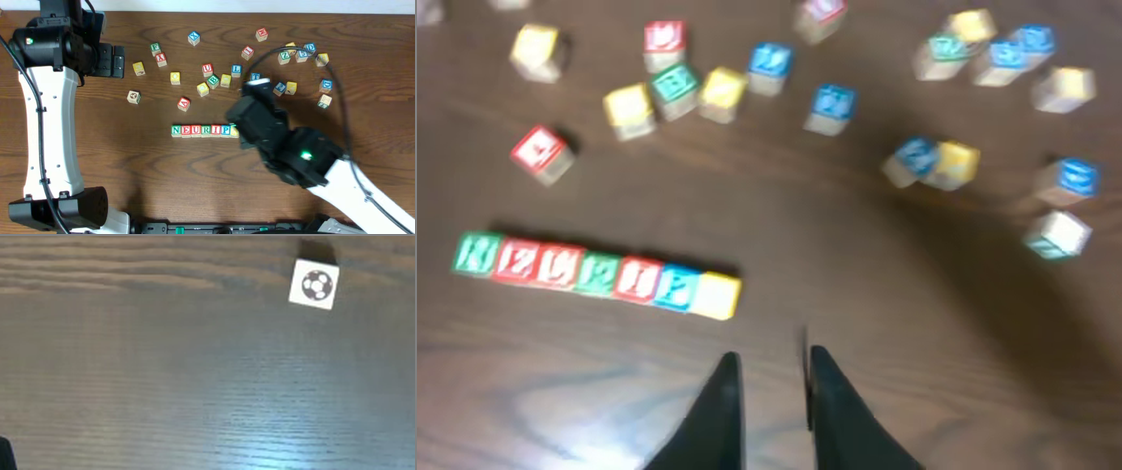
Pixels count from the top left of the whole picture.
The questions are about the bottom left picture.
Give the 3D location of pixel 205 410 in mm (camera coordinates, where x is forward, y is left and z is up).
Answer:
(403, 1, -44)

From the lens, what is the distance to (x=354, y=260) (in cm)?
36.4

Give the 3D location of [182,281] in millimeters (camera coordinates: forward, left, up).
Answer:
(394, 19, 56)

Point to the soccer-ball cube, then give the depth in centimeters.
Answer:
[316,284], 34.2 centimeters

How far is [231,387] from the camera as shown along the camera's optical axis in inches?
15.60

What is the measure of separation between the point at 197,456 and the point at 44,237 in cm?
21.5

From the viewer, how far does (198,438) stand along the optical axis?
16.02 inches

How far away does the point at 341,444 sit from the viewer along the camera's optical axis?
1.260ft

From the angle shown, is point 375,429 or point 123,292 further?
point 123,292

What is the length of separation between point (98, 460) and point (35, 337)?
112mm

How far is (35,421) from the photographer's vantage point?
17.12 inches

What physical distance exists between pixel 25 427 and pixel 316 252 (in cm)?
27.5

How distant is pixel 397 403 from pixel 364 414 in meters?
0.025

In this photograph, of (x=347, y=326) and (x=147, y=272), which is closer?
(x=347, y=326)

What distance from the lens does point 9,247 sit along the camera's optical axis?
422 mm

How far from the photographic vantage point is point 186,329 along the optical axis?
15.68 inches

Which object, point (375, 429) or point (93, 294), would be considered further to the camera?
point (93, 294)

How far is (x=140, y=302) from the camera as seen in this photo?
404mm
